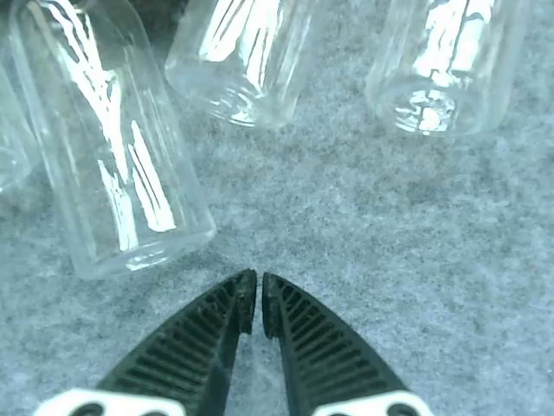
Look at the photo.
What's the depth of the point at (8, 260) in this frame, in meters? I'd say 0.141 m.
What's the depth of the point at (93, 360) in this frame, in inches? Roughly 5.3 in.
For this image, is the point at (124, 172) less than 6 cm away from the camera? No.
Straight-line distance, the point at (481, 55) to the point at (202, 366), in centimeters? approx 14.1 cm
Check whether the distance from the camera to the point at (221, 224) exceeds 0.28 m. No.
